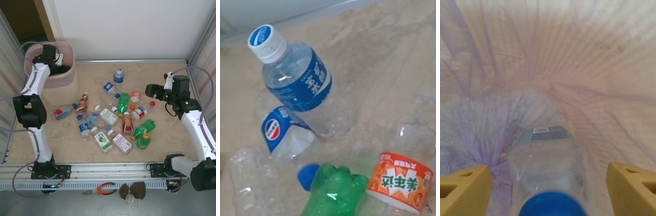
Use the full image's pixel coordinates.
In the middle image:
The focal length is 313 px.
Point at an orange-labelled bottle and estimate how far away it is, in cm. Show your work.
Position in the image: (399, 188)
Opposite edges: (367, 189), (421, 208)
Span in pixels = √((421 − 367)² + (208 − 189)²) = 57 px
Physical span ≈ 5.4 cm
Depth = focal length × physical span ÷ span in pixels = 313 × 5.4 ÷ 57 = 29.7 cm
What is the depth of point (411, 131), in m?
0.338
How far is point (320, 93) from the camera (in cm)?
33.6
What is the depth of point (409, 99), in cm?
39.0
